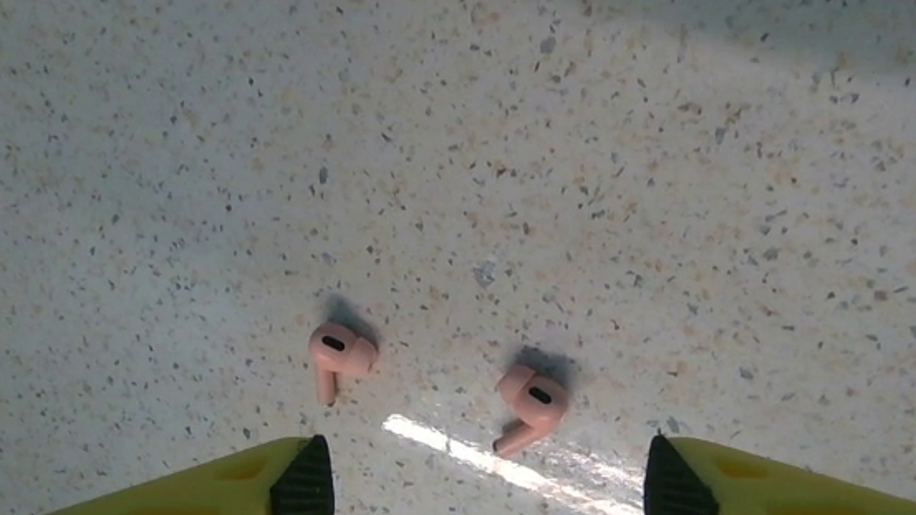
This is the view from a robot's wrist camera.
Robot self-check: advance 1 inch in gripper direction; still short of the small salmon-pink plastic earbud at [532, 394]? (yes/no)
yes

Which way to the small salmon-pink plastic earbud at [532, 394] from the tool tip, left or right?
right

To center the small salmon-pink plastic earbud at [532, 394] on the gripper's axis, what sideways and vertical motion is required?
1.5 cm to the right, 5.8 cm down

